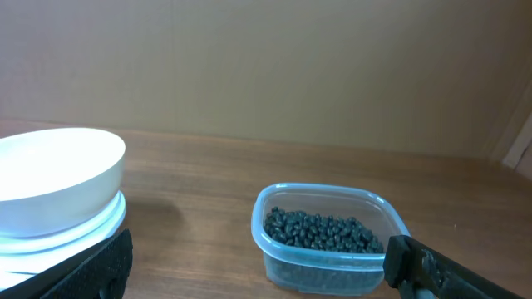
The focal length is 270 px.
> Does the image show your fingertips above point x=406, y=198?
No.
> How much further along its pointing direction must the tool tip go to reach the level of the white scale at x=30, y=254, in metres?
0.130 metres.
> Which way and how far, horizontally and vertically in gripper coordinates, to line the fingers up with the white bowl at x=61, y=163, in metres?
Left: 0.277 metres and down: 0.098 metres.
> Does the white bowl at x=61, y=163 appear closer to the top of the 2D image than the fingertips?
Yes.
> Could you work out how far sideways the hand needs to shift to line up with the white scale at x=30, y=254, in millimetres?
Left: 239 millimetres.
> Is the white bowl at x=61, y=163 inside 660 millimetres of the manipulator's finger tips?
Yes.
